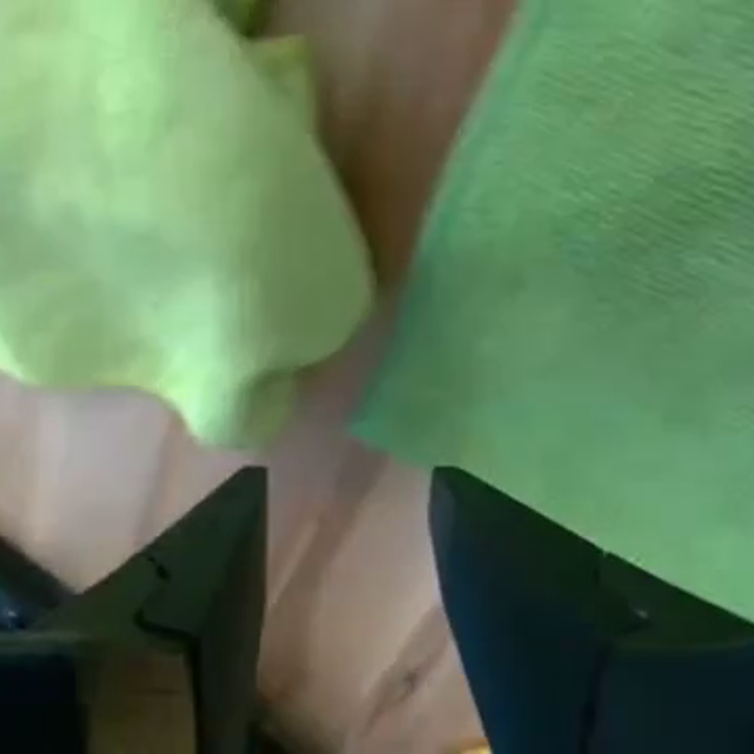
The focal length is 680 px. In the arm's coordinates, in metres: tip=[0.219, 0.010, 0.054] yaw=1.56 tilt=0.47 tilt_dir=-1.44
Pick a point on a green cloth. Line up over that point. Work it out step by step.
Green cloth: at (105, 231)
Spot straight below the gripper: (469, 356)
Gap right in the picture ≈ -0.088 m
Gap up in the picture ≈ 0.028 m
Picture right, in the arm's axes = (cos(yaw), sin(yaw)) = (cos(1.56), sin(1.56)) = (0.011, 1.000)
Picture up, in the arm's axes = (-sin(yaw), cos(yaw)) = (-1.000, 0.011)
Move = gap right · picture right + gap up · picture up = -0.088 · (0.011, 1.000) + 0.028 · (-1.000, 0.011) = (-0.029, -0.088) m
Goal = tip + move = (0.219, 0.010) + (-0.029, -0.088) = (0.190, -0.078) m
Distance to move = √((-0.029)² + (-0.088)²) = 0.093 m
Lined up to begin with (within 0.02 m)? 0.093 ≥ 0.02, so no
